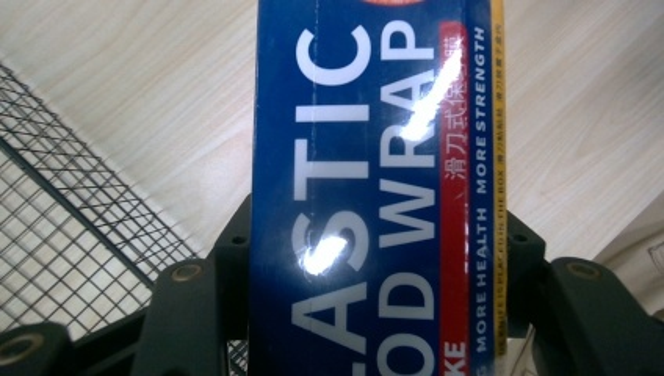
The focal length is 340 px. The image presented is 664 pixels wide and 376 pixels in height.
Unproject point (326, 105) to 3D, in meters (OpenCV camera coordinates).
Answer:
(-0.001, -0.017, 0.068)

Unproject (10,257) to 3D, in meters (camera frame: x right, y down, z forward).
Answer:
(-0.218, 0.047, 0.228)

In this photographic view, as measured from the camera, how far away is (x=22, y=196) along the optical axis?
22.7 centimetres

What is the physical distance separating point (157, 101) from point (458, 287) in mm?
237

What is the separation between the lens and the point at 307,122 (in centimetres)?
6.9

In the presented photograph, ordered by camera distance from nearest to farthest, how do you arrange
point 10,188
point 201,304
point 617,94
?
point 201,304 → point 10,188 → point 617,94

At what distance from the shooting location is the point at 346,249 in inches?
2.65

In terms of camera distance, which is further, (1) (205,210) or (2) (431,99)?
(1) (205,210)

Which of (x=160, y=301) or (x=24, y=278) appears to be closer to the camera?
(x=160, y=301)

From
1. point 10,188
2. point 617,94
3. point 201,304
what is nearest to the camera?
point 201,304

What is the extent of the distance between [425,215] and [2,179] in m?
0.29

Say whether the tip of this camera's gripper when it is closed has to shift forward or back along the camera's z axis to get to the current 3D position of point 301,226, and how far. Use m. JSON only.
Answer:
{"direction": "back", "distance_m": 0.045}

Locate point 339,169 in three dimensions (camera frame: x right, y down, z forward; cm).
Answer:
(0.1, -0.4, 6.8)

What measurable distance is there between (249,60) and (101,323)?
8.38 inches

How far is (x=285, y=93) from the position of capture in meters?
0.07

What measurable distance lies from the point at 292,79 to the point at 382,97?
1.9 cm

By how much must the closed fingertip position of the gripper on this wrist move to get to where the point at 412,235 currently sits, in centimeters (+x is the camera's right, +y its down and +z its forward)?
(0.6, 0.2, -4.7)

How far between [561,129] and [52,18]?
14.71 inches

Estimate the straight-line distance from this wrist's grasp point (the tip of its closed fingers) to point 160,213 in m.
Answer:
0.18

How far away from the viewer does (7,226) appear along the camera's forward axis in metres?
0.23

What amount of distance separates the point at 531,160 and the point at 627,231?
0.17 m

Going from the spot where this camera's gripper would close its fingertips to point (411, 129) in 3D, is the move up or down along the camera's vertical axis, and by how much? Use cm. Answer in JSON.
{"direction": "up", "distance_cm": 1.9}

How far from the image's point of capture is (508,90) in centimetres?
25.9

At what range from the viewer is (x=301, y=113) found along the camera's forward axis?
0.226 ft

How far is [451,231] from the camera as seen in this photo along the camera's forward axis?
2.57 inches

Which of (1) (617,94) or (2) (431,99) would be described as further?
(1) (617,94)

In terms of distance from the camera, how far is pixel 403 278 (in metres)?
0.07
